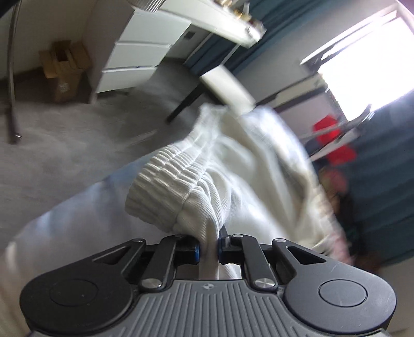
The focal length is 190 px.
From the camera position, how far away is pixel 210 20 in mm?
802

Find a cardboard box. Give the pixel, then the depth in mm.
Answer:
[65, 70], 631 mm

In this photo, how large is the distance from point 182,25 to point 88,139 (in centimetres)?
76.0

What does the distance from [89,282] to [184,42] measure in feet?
6.184

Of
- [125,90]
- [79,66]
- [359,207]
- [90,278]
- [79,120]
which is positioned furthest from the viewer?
[359,207]

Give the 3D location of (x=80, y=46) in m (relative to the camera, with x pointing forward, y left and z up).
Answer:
(0.712, 0.743, 0.756)

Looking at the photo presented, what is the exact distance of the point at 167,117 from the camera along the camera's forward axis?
127.3 centimetres

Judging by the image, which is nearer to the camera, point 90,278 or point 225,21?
point 90,278

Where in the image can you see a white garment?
(232, 176)

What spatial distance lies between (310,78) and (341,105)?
693mm

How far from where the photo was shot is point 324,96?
1391 millimetres

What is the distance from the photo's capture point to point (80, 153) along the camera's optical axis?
0.782 m

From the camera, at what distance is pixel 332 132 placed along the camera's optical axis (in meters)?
1.082

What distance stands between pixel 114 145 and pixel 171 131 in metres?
0.427

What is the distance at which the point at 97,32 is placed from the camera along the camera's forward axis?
62.7 centimetres

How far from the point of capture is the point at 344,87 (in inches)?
52.02

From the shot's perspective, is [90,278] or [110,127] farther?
[110,127]

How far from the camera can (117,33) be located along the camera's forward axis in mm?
576

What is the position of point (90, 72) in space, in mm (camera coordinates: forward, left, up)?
(770, 649, 570)

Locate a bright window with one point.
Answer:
[367, 70]
